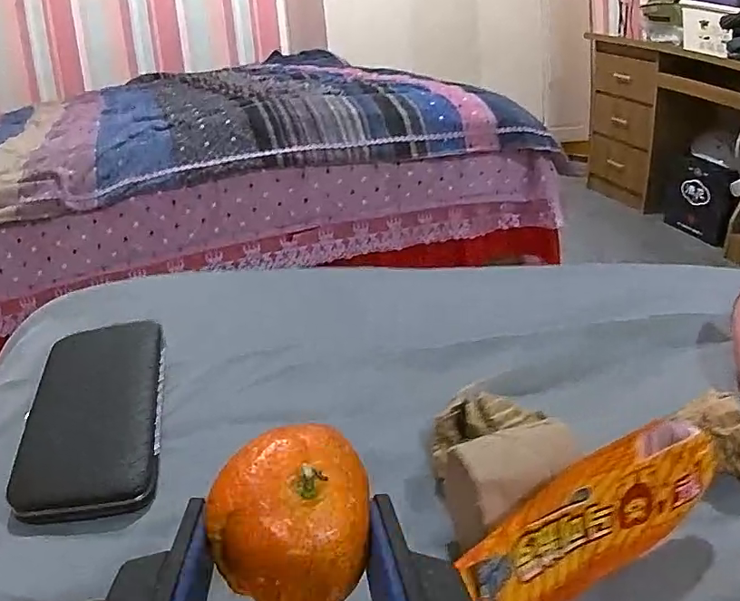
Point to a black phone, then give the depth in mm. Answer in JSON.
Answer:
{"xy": [92, 419], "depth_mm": 274}

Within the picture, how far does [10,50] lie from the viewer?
222.5cm

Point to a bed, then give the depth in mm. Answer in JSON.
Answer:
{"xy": [148, 200], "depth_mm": 975}

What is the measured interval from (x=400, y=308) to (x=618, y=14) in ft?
9.515

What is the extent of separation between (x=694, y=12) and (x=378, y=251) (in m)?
2.021

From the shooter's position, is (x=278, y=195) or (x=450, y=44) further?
(x=450, y=44)

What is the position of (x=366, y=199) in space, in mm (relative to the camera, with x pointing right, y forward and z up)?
(-4, 1150, 208)

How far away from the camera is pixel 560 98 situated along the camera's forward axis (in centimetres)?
288.3

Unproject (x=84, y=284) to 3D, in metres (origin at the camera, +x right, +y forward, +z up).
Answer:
(-0.545, 0.984, 0.044)

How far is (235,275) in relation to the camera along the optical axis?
0.437 m

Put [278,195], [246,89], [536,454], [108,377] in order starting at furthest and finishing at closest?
[246,89], [278,195], [108,377], [536,454]

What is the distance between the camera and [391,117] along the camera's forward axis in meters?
1.143

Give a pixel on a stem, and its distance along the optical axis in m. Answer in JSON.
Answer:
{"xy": [309, 488], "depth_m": 0.102}

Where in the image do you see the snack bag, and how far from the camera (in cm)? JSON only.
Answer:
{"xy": [591, 521], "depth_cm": 20.3}

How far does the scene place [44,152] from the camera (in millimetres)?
1014

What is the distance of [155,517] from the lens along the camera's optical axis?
0.763ft

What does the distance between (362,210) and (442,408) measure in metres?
0.892

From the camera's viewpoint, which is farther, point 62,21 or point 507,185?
point 62,21

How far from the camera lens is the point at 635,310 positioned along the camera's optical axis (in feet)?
1.272

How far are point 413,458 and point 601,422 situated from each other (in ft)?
0.370

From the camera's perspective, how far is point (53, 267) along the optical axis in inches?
37.01
